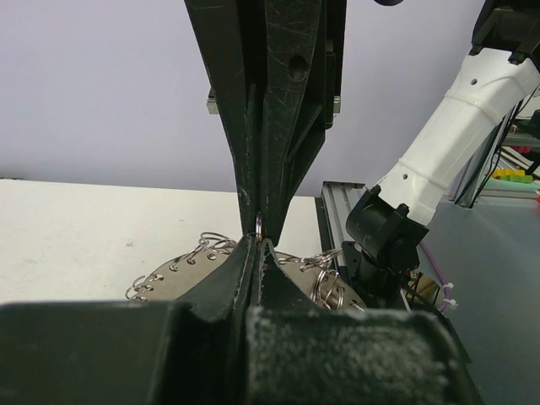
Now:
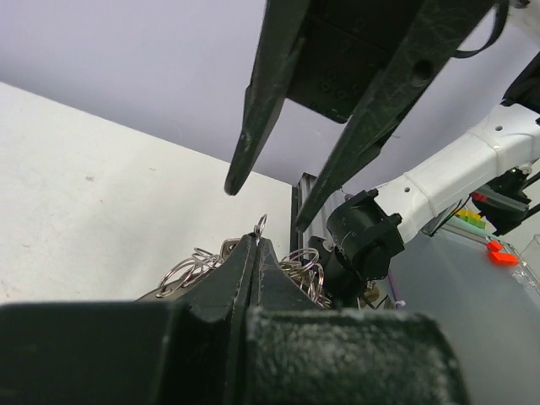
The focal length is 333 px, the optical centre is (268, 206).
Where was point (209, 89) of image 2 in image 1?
[213, 133]
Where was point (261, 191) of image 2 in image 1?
hidden
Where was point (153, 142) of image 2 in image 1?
[177, 194]
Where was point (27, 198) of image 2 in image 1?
[81, 277]
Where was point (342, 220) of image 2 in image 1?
[357, 226]
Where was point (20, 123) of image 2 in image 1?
[64, 213]
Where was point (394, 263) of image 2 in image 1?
[435, 246]
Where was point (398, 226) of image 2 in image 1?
[408, 215]
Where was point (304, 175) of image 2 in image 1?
[324, 183]
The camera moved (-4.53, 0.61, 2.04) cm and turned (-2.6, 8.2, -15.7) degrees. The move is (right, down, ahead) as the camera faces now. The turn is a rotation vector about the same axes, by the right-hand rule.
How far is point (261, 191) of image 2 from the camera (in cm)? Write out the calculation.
Same point in image 1: hidden, so can't triangulate
Estimated depth ≈ 61.6 cm
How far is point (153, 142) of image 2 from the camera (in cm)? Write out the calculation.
Same point in image 1: (177, 194)
Lens distortion: small
With the camera's turn undone = (177, 194) rotated by (2.6, -8.2, 15.7) degrees = (133, 146)
Parallax in x = 133 − 153 = -20 px
Pixels from centre = 133 − 268 = -135 px
Depth = (focal length × move right − pixels from centre × move ahead) / parallax = (333 × (-4.53) − (-135) × 2.04) / (-20) = (-1508.49 − (-275.4)) / (-20) = -1233.09 / (-20) = 61.7 cm
